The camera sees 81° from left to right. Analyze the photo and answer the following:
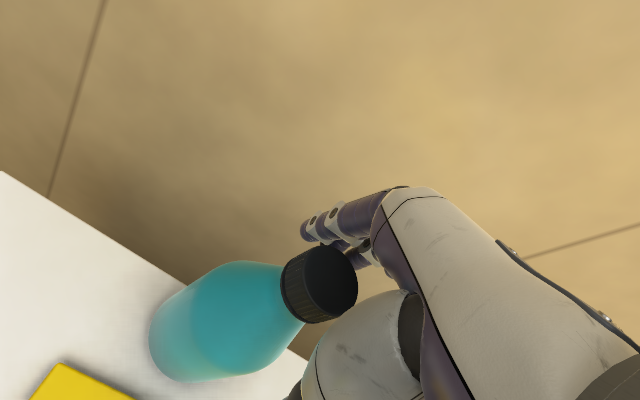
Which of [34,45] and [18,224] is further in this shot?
[34,45]

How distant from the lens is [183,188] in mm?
475

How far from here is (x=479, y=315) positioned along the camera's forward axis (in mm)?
78

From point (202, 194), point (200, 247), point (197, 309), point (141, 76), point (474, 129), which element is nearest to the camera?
point (197, 309)

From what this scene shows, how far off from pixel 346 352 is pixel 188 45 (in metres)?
0.310

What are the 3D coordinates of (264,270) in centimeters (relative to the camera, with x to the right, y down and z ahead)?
(-2.8, 3.6, 19.0)

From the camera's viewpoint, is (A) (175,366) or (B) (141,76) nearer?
(A) (175,366)

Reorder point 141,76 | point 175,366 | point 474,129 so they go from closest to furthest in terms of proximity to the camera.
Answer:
point 175,366, point 474,129, point 141,76

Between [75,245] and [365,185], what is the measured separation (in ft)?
0.822

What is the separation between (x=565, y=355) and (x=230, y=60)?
320 millimetres

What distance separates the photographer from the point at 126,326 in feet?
0.816

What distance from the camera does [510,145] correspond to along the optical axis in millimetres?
303

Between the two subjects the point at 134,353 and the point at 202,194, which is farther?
the point at 202,194

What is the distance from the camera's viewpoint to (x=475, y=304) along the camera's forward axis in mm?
80

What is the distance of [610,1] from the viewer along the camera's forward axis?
0.721 feet

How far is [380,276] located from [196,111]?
0.297 metres

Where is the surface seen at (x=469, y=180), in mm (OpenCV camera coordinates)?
(135, -18, 339)

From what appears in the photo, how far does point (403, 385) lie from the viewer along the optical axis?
0.091 m

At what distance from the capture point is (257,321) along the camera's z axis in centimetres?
17.8

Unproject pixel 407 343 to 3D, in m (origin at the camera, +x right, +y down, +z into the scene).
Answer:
(0.021, 0.035, 0.091)

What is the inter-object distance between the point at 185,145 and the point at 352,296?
316mm

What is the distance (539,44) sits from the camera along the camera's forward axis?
0.246 m

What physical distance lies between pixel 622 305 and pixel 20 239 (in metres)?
0.537
